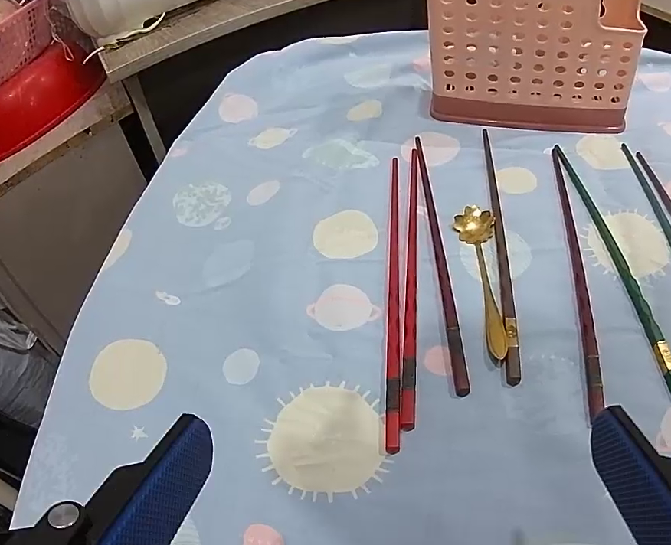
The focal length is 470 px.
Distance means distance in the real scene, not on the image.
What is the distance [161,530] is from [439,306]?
0.719 ft

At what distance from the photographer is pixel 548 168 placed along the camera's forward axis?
34.2cm

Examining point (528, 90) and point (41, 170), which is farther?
point (41, 170)

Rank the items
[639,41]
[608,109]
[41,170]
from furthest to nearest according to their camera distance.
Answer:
[41,170]
[608,109]
[639,41]

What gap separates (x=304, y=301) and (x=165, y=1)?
57.8cm

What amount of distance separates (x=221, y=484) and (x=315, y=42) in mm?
490

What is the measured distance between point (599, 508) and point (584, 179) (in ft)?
0.822

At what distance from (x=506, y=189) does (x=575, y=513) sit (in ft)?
0.775

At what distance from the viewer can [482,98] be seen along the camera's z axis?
37.6 centimetres

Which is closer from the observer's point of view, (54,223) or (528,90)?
(528,90)

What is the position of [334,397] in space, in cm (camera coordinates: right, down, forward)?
(-0.1, 6.7, 24.8)

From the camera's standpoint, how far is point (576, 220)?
30.2 centimetres

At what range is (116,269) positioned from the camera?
0.339 metres

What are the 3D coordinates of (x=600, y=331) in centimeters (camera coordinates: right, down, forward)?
(15.3, 3.5, 24.1)

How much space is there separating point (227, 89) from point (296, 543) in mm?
475

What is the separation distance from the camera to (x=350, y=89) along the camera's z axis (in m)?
0.454

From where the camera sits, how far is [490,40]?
33.1 centimetres

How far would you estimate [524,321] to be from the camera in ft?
0.843

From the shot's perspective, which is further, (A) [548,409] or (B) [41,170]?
(B) [41,170]

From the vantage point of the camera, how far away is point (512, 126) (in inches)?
15.06

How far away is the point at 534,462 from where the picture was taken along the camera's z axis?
202mm

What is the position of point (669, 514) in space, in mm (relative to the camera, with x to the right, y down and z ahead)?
(60, 45, 62)

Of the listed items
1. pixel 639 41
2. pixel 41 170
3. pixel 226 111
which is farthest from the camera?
pixel 41 170
